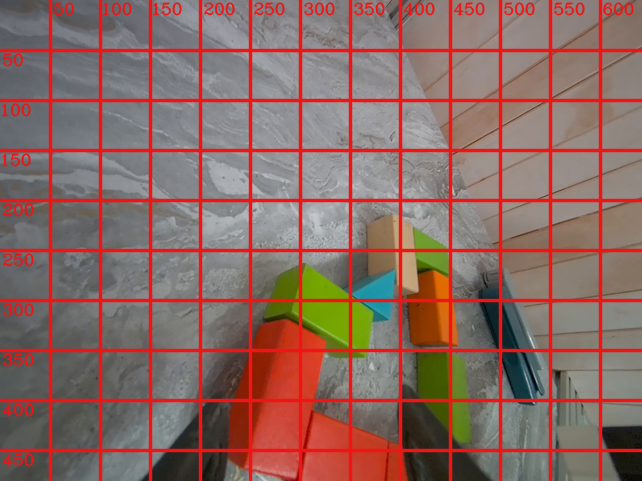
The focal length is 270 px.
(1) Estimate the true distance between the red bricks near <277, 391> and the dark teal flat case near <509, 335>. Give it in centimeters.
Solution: 35.0
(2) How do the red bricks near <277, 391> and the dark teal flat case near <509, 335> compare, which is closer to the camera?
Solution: red bricks
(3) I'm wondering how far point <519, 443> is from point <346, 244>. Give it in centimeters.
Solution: 33.5
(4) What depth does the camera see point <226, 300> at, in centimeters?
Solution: 14.3
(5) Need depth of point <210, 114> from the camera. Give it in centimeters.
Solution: 16.8
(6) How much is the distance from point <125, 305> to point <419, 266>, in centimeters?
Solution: 21.6
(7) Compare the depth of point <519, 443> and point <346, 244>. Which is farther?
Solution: point <519, 443>
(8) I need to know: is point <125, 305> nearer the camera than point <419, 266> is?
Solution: Yes
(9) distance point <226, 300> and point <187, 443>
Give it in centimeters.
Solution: 8.0
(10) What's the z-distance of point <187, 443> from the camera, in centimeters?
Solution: 6.7
